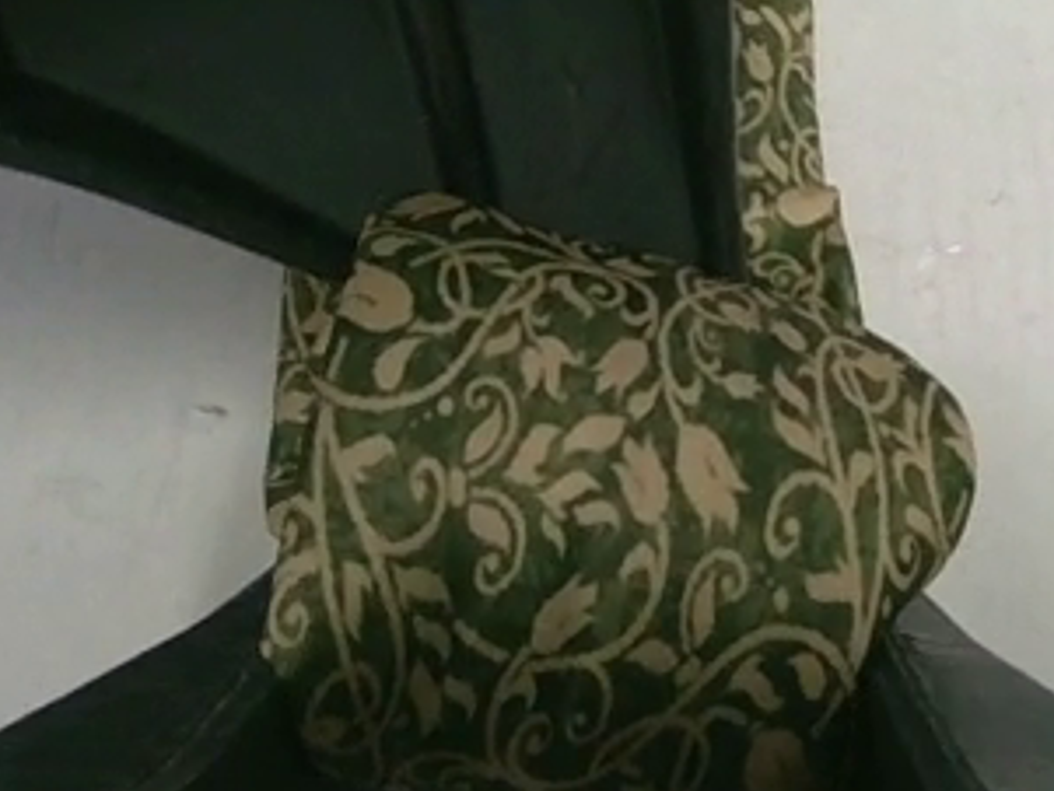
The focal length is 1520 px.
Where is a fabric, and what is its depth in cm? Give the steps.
Position in the image: (614, 474)
Edge pixels: (276, 459), (869, 648)
Size in pixels = √((869 - 276)² + (648 - 459)²) = 622 px
True size ≈ 4.5 cm
Depth = focal length × true size / size in pixels = 1520 × 4.5 / 622 = 11.0 cm
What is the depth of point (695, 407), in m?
0.111
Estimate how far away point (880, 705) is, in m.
0.101
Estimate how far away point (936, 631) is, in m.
0.111
